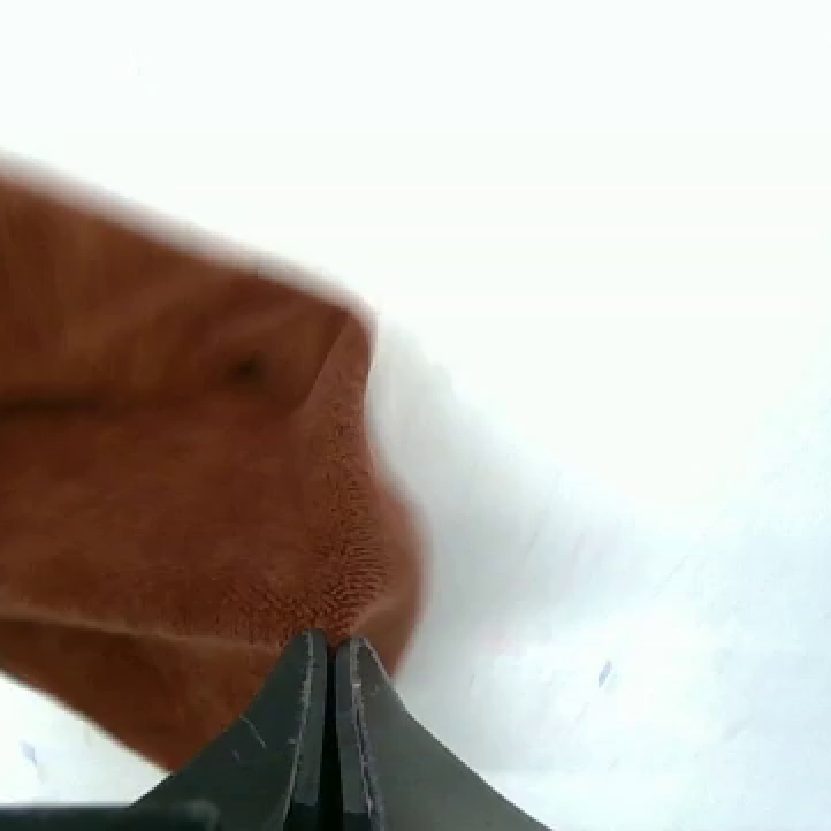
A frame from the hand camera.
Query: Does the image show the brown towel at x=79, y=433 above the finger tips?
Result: Yes
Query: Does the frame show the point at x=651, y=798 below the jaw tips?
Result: Yes
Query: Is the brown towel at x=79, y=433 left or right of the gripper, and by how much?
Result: Left: 7.2 cm
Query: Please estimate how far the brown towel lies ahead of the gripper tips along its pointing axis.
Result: 10.5 cm
